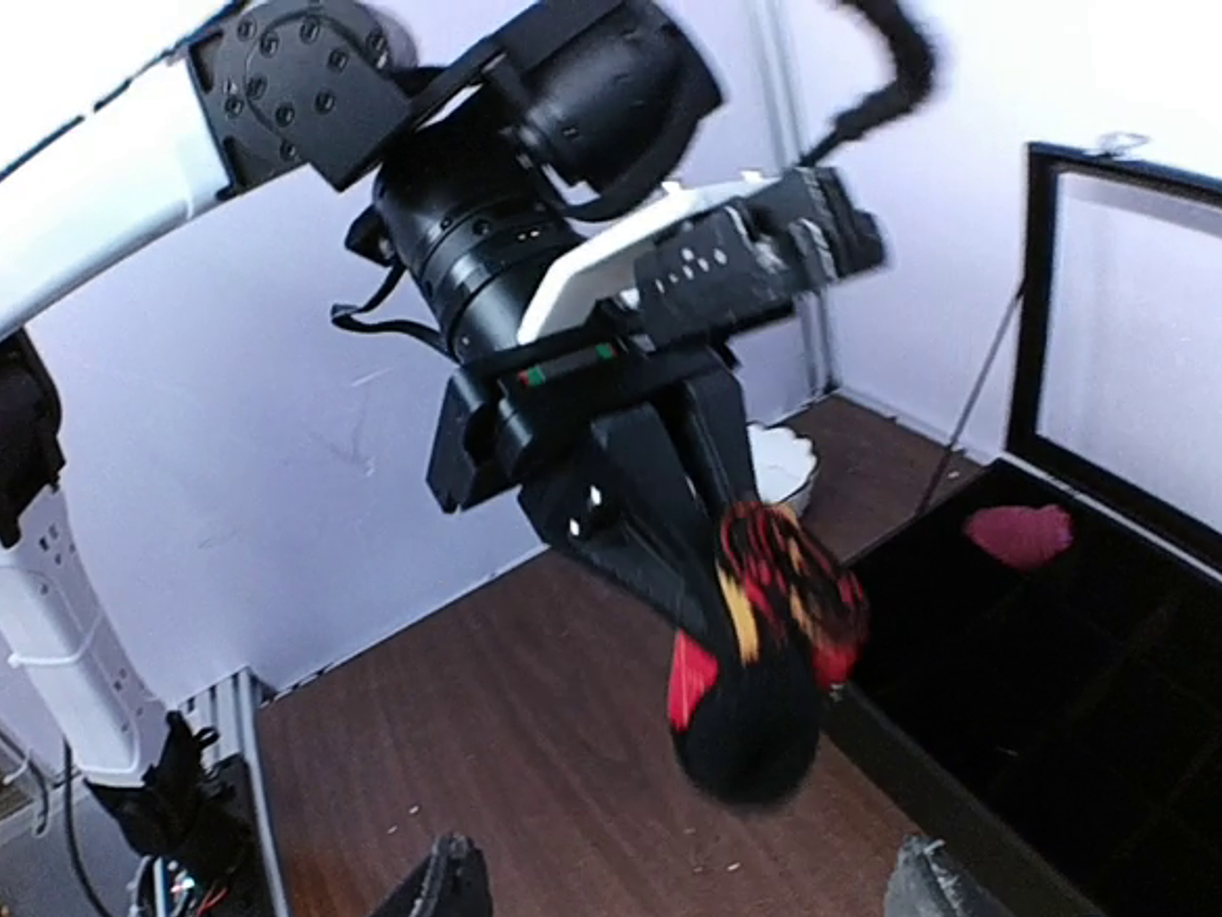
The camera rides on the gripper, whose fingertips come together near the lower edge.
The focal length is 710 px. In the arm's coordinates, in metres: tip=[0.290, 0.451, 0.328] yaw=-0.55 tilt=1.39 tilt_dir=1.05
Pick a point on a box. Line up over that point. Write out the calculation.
Box: pixel (1106, 719)
Spot straight below the gripper: below the picture
Offset right in the picture ~ 0.205 m
Offset up in the picture ~ 0.170 m
Picture right, in the arm's axes = (cos(yaw), sin(yaw)) = (cos(-0.55), sin(-0.55)) = (0.853, -0.523)
Picture up, in the arm's axes = (-sin(yaw), cos(yaw)) = (0.523, 0.853)
Move = offset right * picture right + offset up * picture up = 0.205 * (0.853, -0.523) + 0.170 * (0.523, 0.853) = (0.264, 0.038) m
Goal = tip + move = (0.290, 0.451) + (0.264, 0.038) = (0.554, 0.489) m
Length of the move = sqrt(0.264**2 + 0.038**2) = 0.267 m
Lined up to begin with (within 0.02 m)? 0.267 >= 0.02, so no
